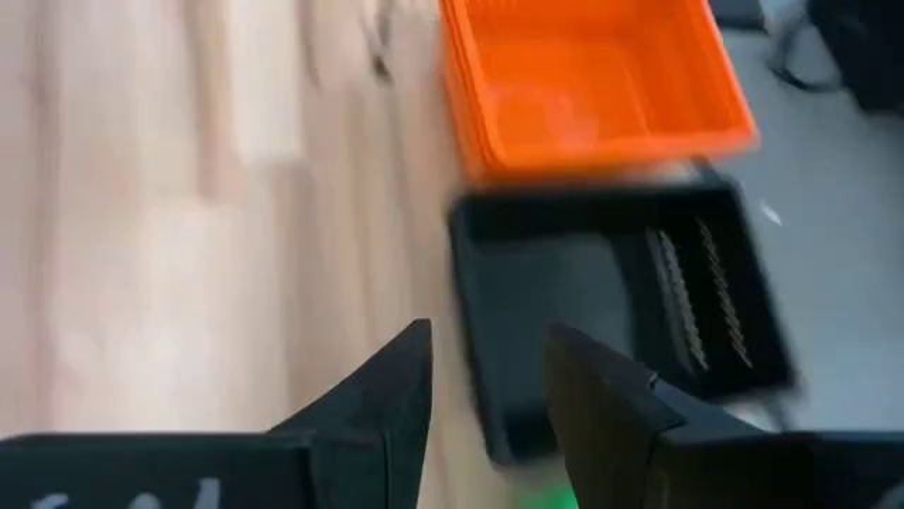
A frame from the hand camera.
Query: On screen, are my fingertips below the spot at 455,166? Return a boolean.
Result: true
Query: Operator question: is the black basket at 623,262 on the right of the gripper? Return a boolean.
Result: true
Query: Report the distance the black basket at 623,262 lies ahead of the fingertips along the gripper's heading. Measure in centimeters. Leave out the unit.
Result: 16
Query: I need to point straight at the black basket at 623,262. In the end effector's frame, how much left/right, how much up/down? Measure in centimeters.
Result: 9 to the right, 4 down
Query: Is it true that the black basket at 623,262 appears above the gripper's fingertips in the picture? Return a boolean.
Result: true
